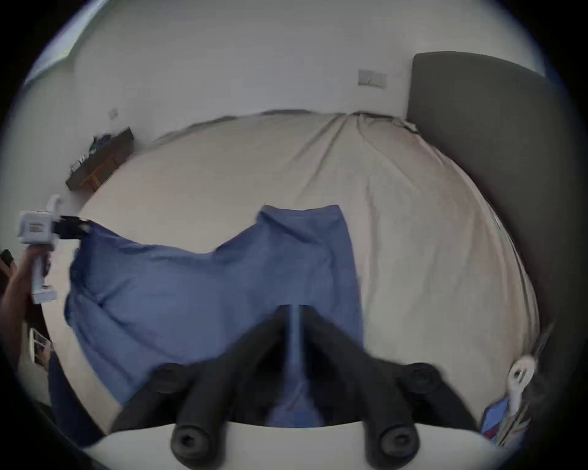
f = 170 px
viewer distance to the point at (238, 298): 21.3 cm.
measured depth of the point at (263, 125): 72.2 cm.
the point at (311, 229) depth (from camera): 28.1 cm.
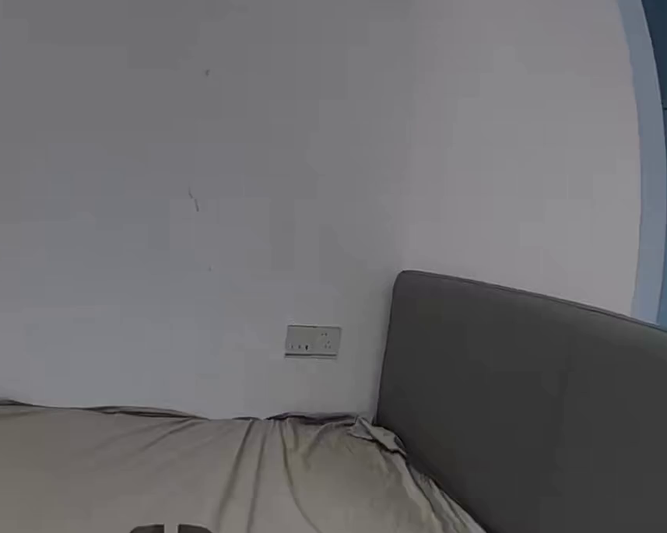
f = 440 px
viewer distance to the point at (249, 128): 127.4 cm.
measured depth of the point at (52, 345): 109.4 cm.
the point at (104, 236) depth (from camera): 113.9 cm.
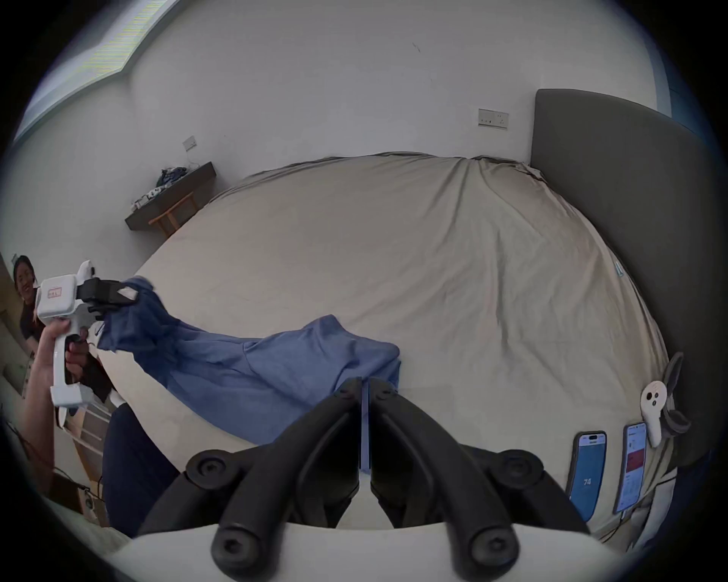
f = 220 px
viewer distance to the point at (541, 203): 57.5 cm.
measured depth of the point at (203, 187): 132.0 cm.
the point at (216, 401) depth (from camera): 24.7 cm.
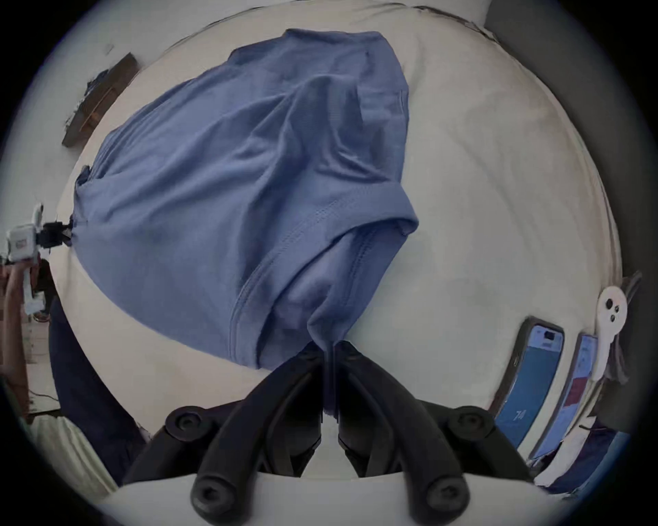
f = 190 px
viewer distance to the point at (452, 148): 12.3 cm.
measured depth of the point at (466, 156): 11.9 cm.
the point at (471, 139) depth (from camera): 12.0 cm.
